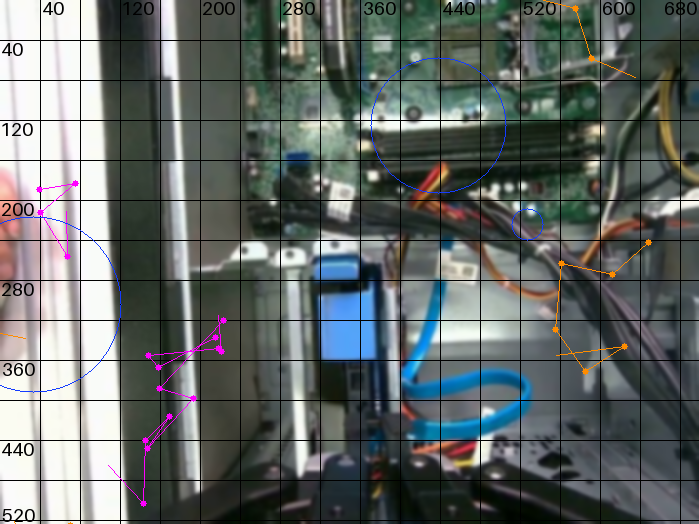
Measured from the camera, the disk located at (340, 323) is 164 mm away.
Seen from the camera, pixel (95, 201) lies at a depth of 345 mm.
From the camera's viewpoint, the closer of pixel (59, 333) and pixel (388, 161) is pixel (388, 161).
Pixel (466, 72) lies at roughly 297 mm from the camera.
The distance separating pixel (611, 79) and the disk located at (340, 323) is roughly 242 mm.
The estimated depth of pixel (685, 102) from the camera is 293 mm.
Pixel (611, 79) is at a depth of 269 mm.
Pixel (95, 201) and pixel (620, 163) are 390 mm apart.
